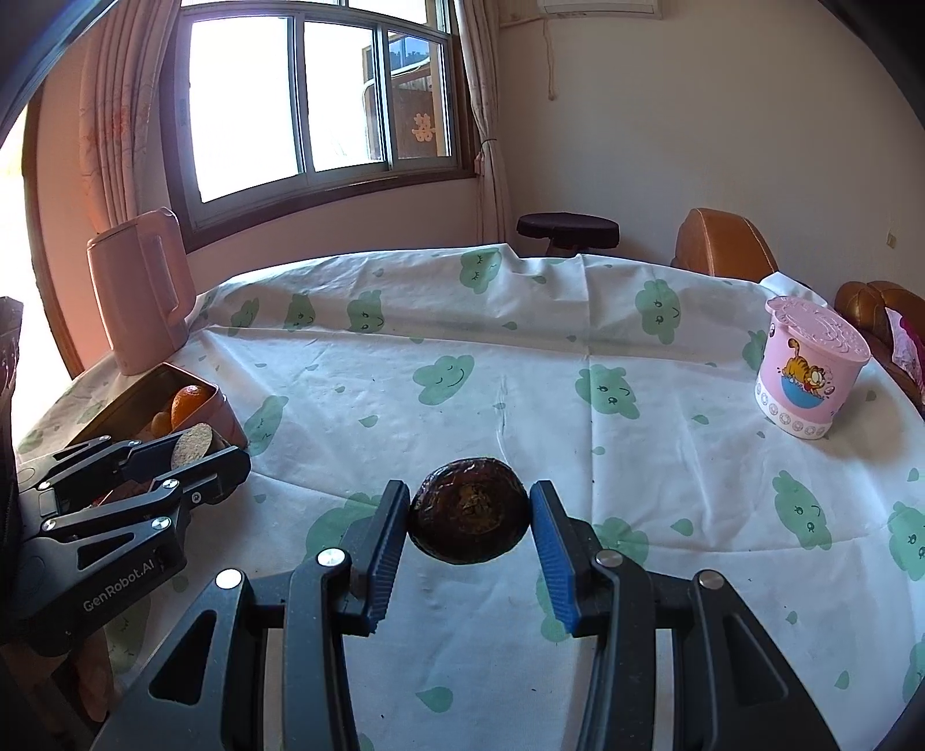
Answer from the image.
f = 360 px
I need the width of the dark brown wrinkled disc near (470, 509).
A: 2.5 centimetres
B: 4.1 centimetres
B
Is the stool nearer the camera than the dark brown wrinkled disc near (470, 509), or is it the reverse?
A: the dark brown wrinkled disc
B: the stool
A
